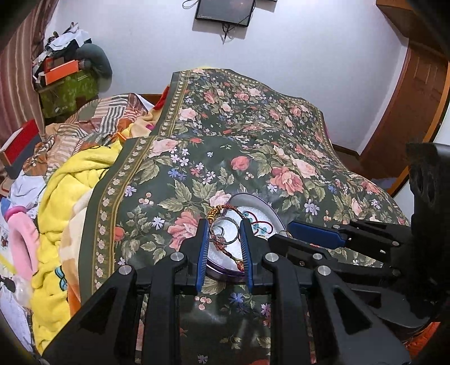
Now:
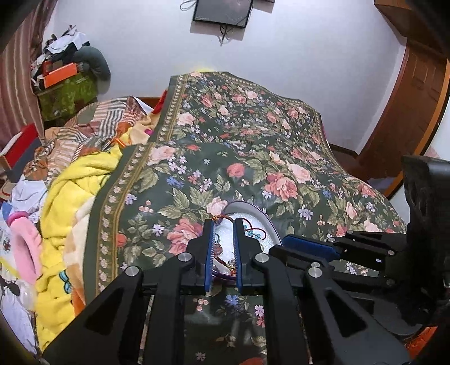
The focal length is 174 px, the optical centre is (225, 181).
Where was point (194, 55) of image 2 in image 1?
[196, 53]
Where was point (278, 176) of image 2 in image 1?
[283, 170]
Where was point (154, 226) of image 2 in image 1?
[154, 219]
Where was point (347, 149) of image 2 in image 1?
[349, 149]
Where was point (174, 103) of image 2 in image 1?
[176, 98]
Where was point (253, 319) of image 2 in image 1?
[260, 318]
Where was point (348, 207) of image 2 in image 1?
[353, 203]
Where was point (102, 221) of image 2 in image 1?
[100, 214]
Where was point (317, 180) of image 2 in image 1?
[322, 175]
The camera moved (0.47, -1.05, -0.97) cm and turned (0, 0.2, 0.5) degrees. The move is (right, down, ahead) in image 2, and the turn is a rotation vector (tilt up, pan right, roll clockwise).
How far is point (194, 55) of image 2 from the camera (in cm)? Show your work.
Match in image 1: (196, 53)
Lens distortion: too large to triangulate
Estimated depth ≈ 109.7 cm
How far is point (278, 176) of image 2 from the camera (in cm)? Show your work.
Match in image 1: (283, 170)
Lens distortion: small
Without the rotation = (283, 170) rotated by (0, -0.2, -0.5) degrees = (282, 170)
Disparity in y = 170 − 176 = -6 px, too small to triangulate
Estimated depth ≈ 28.0 cm
